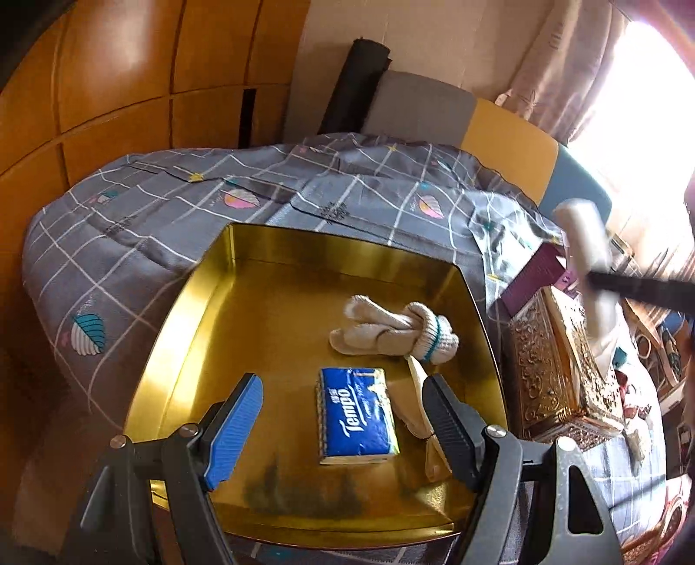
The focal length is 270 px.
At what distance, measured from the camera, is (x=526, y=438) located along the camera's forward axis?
18.1cm

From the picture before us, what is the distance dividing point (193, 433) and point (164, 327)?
0.140 m

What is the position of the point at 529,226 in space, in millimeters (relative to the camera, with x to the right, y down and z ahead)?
(618, -252, 689)

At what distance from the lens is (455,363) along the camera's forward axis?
0.869 feet

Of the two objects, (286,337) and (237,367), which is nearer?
(237,367)

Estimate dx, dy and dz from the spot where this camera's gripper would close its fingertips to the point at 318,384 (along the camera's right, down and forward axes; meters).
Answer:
(-0.018, 0.030, 0.075)

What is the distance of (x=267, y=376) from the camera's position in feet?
0.728

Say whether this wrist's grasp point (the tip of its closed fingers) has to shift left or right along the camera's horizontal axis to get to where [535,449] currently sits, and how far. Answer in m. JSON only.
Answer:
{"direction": "right", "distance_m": 0.065}

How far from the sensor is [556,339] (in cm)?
19.9

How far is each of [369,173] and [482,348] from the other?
47.4 cm

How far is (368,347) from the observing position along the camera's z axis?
247mm

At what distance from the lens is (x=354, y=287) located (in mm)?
316

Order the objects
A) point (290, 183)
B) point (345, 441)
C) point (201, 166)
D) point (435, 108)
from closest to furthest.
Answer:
point (345, 441) → point (290, 183) → point (201, 166) → point (435, 108)

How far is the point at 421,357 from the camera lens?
243 mm

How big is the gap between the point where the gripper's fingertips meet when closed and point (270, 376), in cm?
11.4

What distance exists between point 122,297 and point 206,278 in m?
0.122

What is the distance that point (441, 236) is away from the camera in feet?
1.485

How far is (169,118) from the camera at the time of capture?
22.14 inches

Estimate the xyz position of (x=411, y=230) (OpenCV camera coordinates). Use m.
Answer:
(0.121, -0.125, 0.437)

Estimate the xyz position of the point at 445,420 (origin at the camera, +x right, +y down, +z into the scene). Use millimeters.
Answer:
(38, 43, 86)

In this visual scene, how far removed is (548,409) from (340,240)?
27.6 cm

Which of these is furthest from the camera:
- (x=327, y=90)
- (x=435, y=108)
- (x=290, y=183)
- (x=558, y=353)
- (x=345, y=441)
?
(x=327, y=90)

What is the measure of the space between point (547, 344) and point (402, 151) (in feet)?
2.188

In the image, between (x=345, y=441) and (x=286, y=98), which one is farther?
(x=286, y=98)

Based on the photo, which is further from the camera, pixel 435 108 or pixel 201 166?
pixel 435 108

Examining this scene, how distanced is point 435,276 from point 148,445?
0.324 metres

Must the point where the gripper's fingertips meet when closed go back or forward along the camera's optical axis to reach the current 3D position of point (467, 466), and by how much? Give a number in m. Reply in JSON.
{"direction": "back", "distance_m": 0.067}
